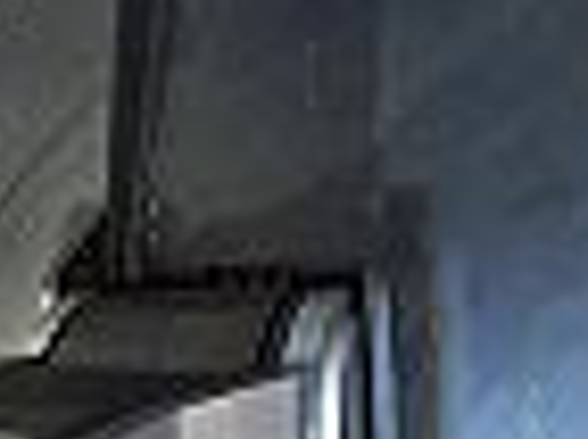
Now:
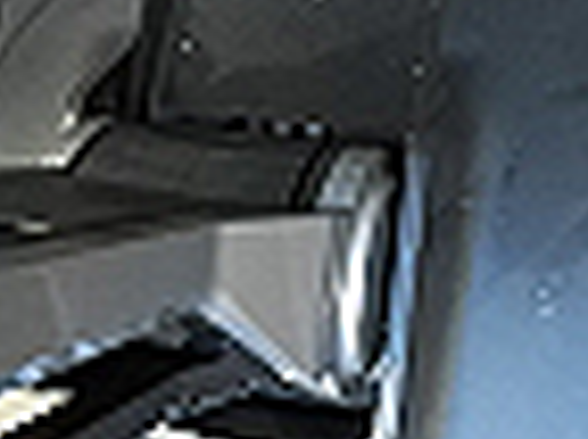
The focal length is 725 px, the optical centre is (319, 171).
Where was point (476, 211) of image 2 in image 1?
[445, 334]
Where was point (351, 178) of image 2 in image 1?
[318, 320]
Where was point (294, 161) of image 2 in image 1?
[261, 312]
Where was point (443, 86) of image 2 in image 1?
[394, 217]
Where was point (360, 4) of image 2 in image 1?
[310, 146]
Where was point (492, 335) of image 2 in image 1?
out of view
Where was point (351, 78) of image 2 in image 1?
[311, 218]
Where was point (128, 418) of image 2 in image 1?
out of view
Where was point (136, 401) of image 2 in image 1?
out of view
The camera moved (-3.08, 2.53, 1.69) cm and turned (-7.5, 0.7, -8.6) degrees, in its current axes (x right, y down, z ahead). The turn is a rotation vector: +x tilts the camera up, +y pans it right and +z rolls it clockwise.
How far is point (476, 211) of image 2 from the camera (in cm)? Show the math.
Match in image 1: (445, 334)
Lens distortion: small
Corrected for the turn = (445, 334) rotated by (7.5, -0.7, 8.6) degrees = (415, 253)
Parallax in x = 415 − 476 = -61 px
Pixels from centre = 415 − 319 = 96 px
Depth = (focal length × move right − pixels from centre × move ahead) ÷ parallax = (725 × (-3.08) − 96 × 1.69) ÷ (-61) = (-2233 − 162.24) ÷ (-61) = -2395.24 ÷ (-61) = 39.3 cm
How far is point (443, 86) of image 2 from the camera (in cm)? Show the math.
Match in image 1: (394, 217)
Lens distortion: small
Corrected for the turn = (394, 217) rotated by (7.5, -0.7, 8.6) degrees = (384, 132)
Parallax in x = 384 − 443 = -59 px
Pixels from centre = 384 − 319 = 65 px
Depth = (focal length × move right − pixels from centre × move ahead) ÷ parallax = (725 × (-3.08) − 65 × 1.69) ÷ (-59) = (-2233 − 109.85) ÷ (-59) = -2342.85 ÷ (-59) = 39.7 cm
